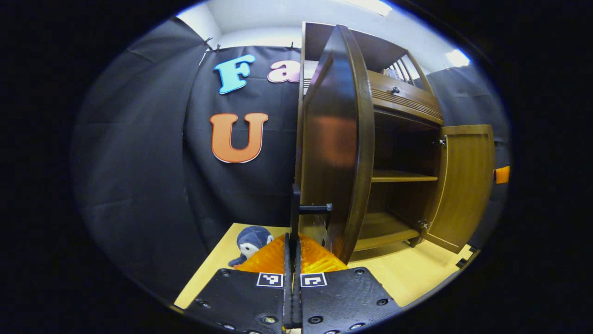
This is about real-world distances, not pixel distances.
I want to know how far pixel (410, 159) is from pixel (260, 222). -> Approximately 921 mm
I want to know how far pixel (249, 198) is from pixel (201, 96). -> Approximately 779 mm
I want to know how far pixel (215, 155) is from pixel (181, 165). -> Approximately 219 mm
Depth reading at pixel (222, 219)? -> Approximately 802 mm
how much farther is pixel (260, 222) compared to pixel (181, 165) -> Approximately 179 mm
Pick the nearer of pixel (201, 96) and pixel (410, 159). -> Pixel (410, 159)
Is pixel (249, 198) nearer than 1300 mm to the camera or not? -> Yes
